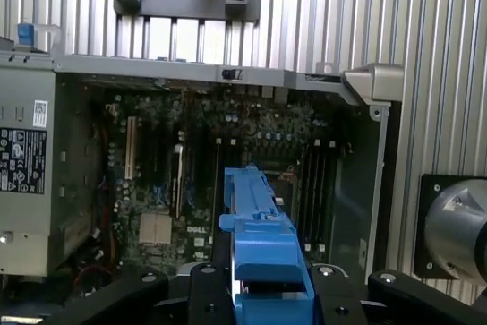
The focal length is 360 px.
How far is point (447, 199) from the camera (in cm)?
51.2
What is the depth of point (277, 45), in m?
0.51
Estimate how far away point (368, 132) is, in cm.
39.4
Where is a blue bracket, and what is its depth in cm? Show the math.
Location: (269, 256)
Opposite edges: (235, 260), (300, 248)
Apparent size = √((300 - 235)² + (260 - 248)²) = 66 px
True size ≈ 2.1 cm
Depth = focal length · true size / apparent size = 360 · 2.1 / 66 = 11.5 cm
